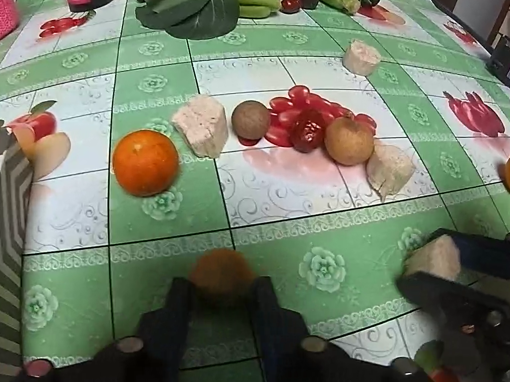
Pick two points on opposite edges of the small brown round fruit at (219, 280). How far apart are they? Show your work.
Actual size ≈ 2.1 cm
Endpoints: (210, 296), (236, 251)
Size in the image = √((236 - 210)² + (296 - 251)²) = 52 px
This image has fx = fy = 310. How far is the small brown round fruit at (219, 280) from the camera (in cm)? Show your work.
Depth = focal length × actual size / size in the image = 310 × 2.1 / 52 = 12.5 cm
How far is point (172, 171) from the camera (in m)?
0.146
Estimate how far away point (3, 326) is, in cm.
9.6
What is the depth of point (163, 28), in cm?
24.5
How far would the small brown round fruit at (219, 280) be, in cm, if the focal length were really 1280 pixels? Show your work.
Depth = focal length × actual size / size in the image = 1280 × 2.1 / 52 = 51.7 cm
